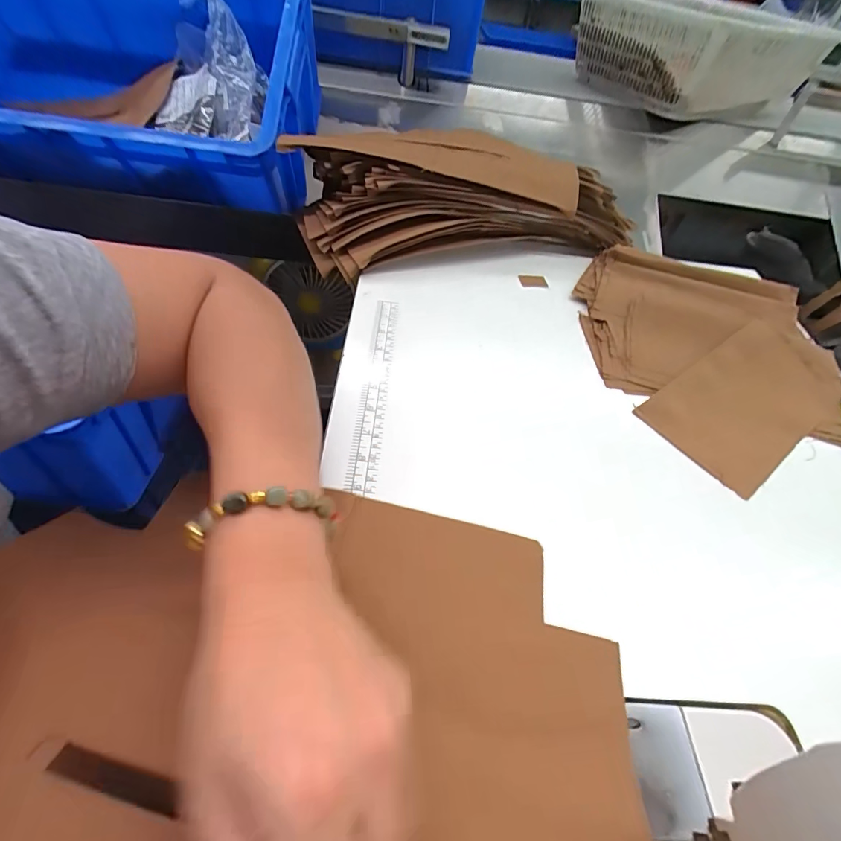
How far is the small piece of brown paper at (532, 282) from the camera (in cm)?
50.7
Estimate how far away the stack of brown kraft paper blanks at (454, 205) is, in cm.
51.9
